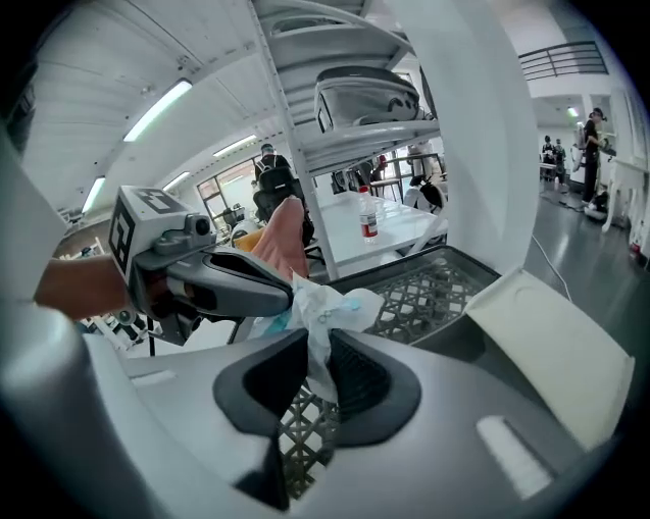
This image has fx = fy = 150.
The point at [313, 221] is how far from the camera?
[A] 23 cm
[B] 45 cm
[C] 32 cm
[B] 45 cm
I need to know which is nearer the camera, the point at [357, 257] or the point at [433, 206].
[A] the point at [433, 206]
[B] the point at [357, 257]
[B] the point at [357, 257]
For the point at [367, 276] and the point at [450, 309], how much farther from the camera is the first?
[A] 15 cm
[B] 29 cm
[A] 15 cm
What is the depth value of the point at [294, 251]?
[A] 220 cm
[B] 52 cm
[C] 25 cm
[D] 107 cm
[D] 107 cm
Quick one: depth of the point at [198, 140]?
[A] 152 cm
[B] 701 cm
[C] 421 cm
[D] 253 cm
[D] 253 cm
